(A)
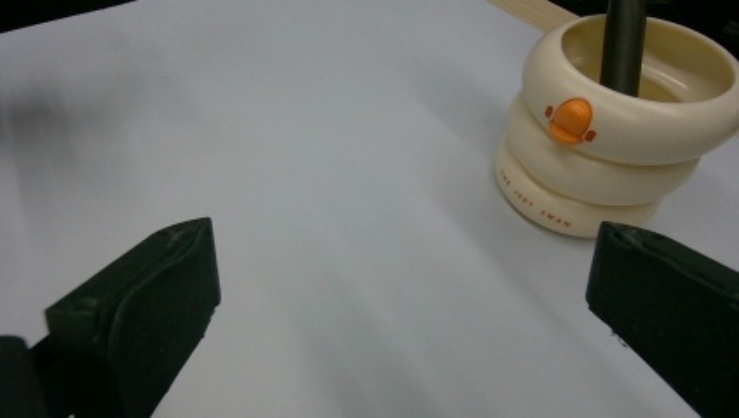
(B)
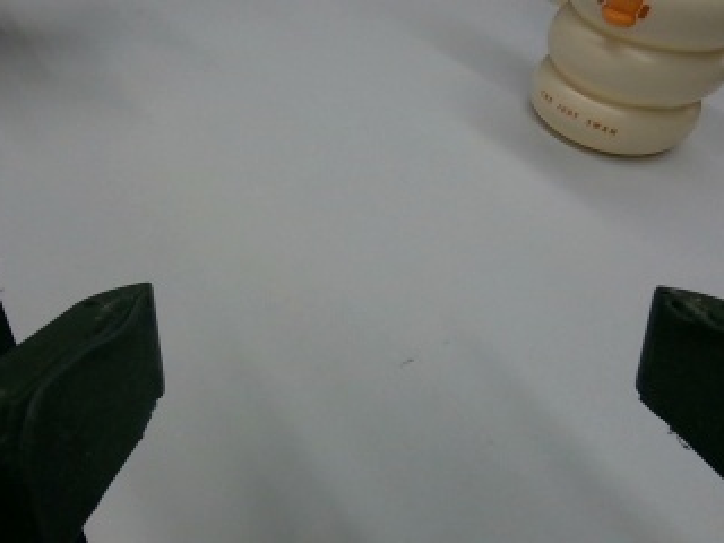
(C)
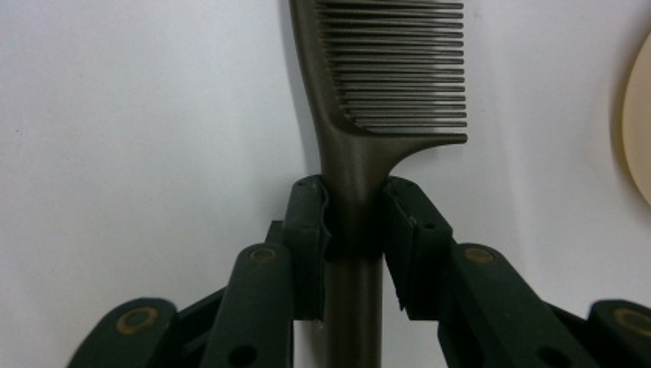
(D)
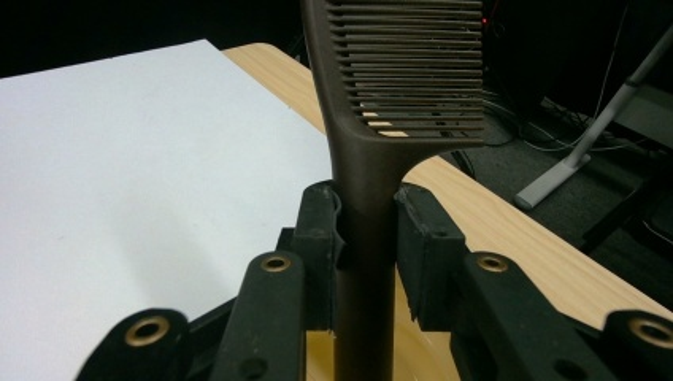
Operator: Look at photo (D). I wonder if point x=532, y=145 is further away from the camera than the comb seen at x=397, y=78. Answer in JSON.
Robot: {"answer": true}
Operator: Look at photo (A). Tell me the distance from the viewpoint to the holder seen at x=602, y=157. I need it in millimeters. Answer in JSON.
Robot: {"answer_mm": 182}
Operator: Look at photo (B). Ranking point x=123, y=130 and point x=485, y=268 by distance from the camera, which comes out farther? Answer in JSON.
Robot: {"answer": "point x=123, y=130"}
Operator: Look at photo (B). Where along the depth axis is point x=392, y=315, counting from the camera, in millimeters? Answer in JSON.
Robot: {"answer_mm": 210}
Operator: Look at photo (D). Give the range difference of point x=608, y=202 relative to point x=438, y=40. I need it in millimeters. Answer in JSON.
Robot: {"answer_mm": 1208}
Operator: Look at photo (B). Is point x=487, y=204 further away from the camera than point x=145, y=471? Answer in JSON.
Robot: {"answer": true}
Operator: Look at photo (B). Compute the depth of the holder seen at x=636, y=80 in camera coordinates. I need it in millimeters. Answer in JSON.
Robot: {"answer_mm": 262}
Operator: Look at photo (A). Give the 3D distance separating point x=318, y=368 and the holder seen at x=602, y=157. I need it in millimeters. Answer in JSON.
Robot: {"answer_mm": 177}
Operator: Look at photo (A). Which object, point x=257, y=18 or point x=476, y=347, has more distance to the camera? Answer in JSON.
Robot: {"answer": "point x=257, y=18"}
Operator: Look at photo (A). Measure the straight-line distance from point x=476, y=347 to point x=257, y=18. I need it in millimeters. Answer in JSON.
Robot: {"answer_mm": 394}
